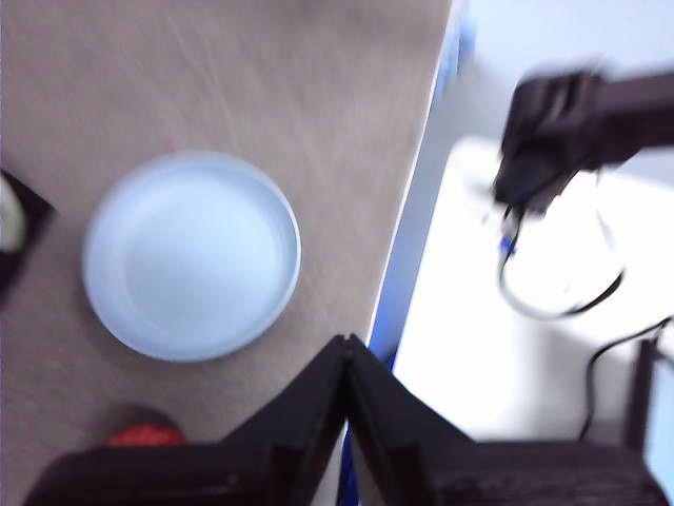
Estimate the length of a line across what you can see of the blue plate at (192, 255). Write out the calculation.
Physical span ≈ 20.1 cm
Edge pixels: (81, 257), (300, 257)
Span in the image = 300 − 81 = 219 px
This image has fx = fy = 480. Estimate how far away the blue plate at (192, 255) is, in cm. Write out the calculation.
Depth = focal length × physical span ÷ span in the image = 480 × 20.1 ÷ 219 = 44.1 cm
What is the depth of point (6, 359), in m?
0.44
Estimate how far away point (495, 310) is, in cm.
50.6
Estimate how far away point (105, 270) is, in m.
0.45
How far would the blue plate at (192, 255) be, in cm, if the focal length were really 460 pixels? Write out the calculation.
Depth = focal length × physical span ÷ span in the image = 460 × 20.1 ÷ 219 = 42.2 cm
